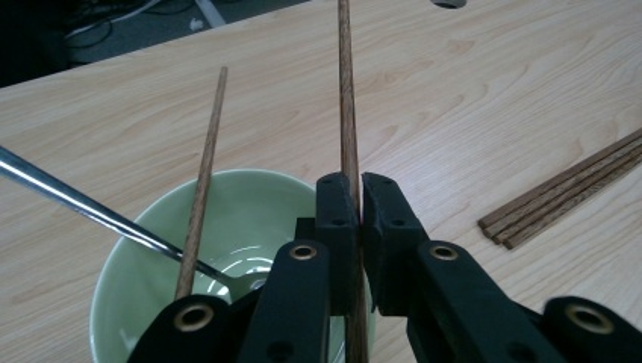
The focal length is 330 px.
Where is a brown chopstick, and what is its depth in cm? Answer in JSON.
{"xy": [523, 218], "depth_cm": 24.1}
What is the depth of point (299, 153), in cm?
28.0
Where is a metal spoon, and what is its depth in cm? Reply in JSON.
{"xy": [18, 170], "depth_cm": 13.8}
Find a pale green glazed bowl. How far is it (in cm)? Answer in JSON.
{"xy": [259, 200], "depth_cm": 19.2}
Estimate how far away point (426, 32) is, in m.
0.388
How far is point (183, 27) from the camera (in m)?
1.432
